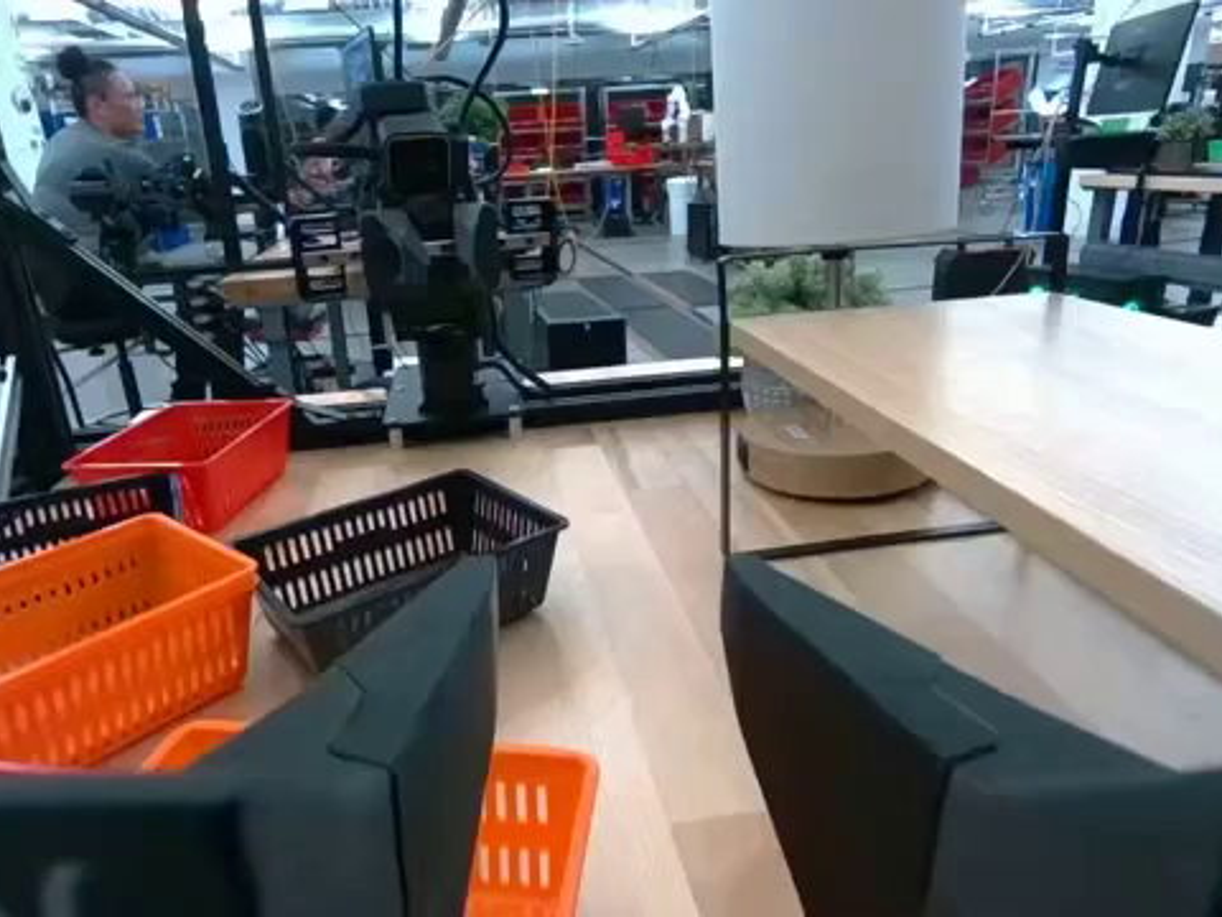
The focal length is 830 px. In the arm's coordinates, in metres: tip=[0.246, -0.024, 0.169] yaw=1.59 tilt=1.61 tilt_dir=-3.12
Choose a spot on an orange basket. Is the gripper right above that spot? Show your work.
Orange basket: at (110, 661)
Going straight down, the gripper lands at: (636, 840)
Error right in the image ≈ -0.208 m
Error up in the image ≈ 0.208 m
Image right, in the arm's axes = (cos(yaw), sin(yaw)) = (cos(1.59), sin(1.59)) = (-0.019, 1.000)
Image up, in the arm's axes = (-sin(yaw), cos(yaw)) = (-1.000, -0.019)
Move = error right × image right + error up × image up = -0.208 × (-0.019, 1.000) + 0.208 × (-1.000, -0.019) = (-0.204, -0.212) m
Target = tip + move = (0.246, -0.024) + (-0.204, -0.212) = (0.042, -0.236) m
Length of the move = √((-0.204)² + (-0.212)²) = 0.294 m
Lined up (within 0.02 m)? 0.294 ≥ 0.02, so no
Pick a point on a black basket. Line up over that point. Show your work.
Black basket: at (350, 561)
Going straight down, the gripper lands at: (636, 840)
Error right in the image ≈ -0.137 m
Error up in the image ≈ 0.342 m
Image right, in the arm's axes = (cos(yaw), sin(yaw)) = (cos(1.59), sin(1.59)) = (-0.019, 1.000)
Image up, in the arm's axes = (-sin(yaw), cos(yaw)) = (-1.000, -0.019)
Move = error right × image right + error up × image up = -0.137 × (-0.019, 1.000) + 0.342 × (-1.000, -0.019) = (-0.339, -0.143) m
Target = tip + move = (0.246, -0.024) + (-0.339, -0.143) = (-0.093, -0.167) m
Length of the move = √((-0.339)² + (-0.143)²) = 0.368 m
Lined up to begin with (within 0.02 m)? 0.368 ≥ 0.02, so no
